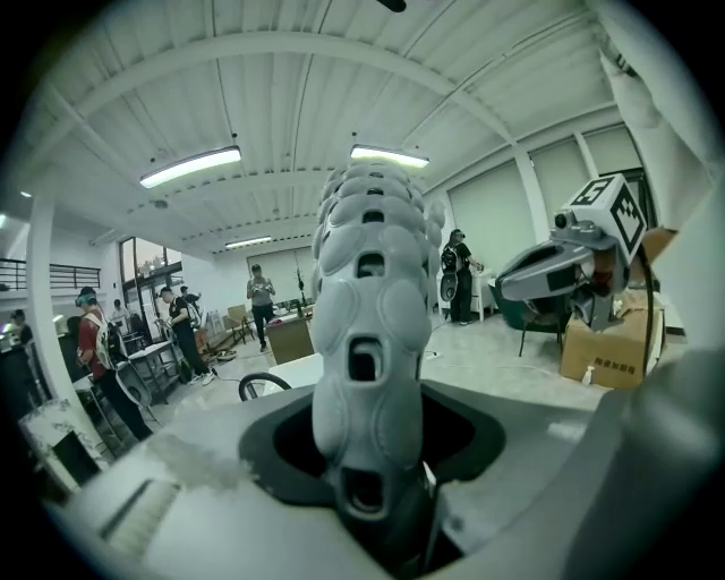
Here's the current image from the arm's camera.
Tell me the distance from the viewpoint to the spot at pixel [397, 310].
0.072 meters
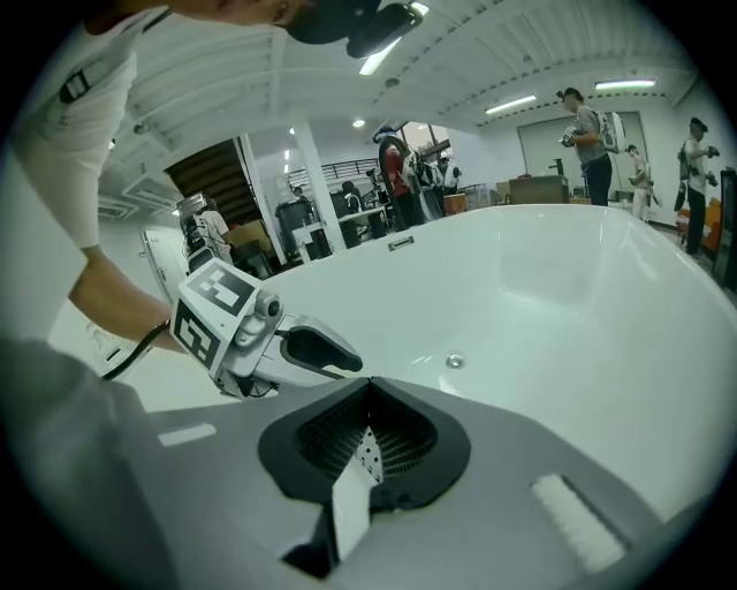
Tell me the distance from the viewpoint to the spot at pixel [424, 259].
0.611 meters
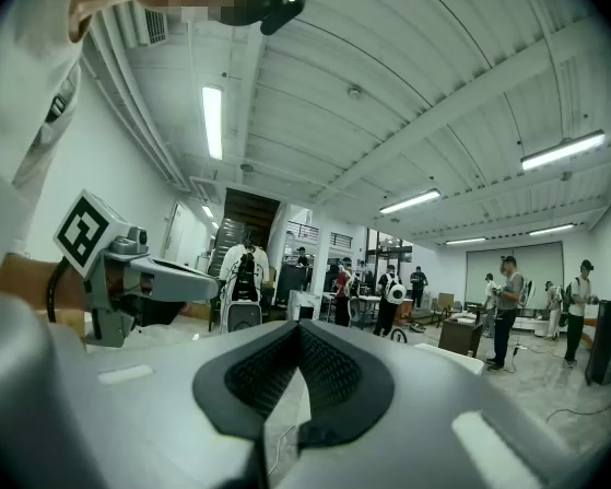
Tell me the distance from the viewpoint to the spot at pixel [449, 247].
4.699 meters
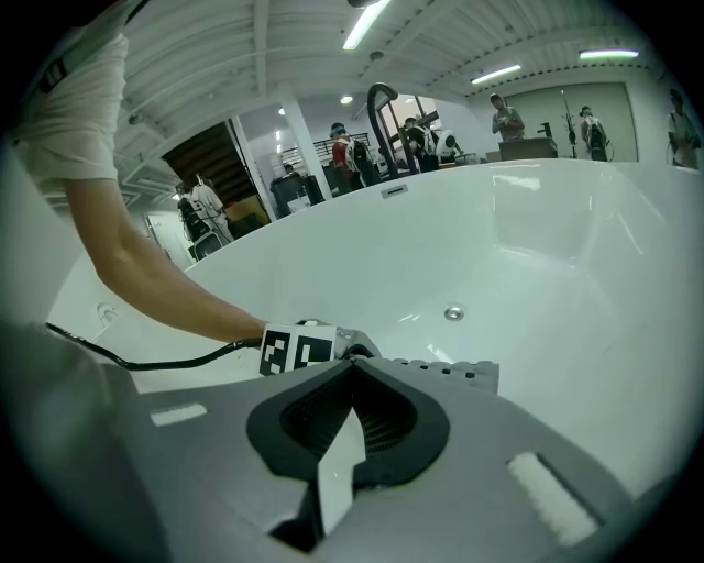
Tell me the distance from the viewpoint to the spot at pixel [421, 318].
0.565 meters
